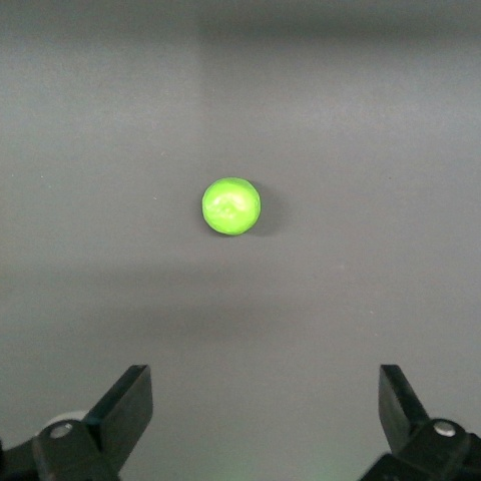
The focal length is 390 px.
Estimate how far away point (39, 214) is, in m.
0.567
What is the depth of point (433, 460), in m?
0.092
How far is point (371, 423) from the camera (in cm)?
64.0
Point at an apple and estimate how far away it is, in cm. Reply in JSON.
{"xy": [229, 206], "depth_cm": 49.4}
